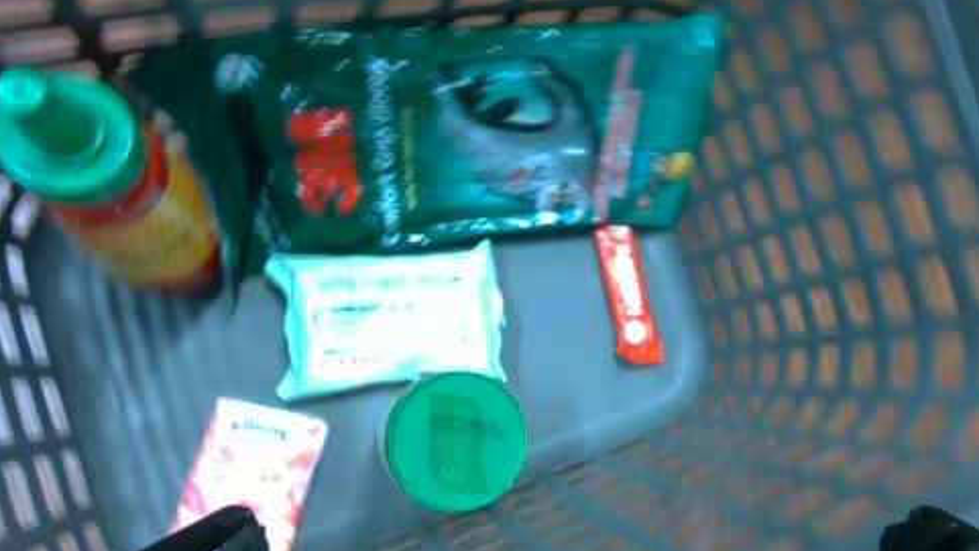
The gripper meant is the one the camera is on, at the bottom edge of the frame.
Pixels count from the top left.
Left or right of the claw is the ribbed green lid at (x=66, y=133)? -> left
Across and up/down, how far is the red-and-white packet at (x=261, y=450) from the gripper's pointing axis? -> left by 17.2 cm, down by 14.8 cm
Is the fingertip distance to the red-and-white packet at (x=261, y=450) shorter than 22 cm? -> no
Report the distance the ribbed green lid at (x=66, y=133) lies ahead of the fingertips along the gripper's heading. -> 13.0 cm
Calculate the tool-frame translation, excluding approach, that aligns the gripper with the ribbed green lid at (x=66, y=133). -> left by 15.7 cm, up by 3.3 cm
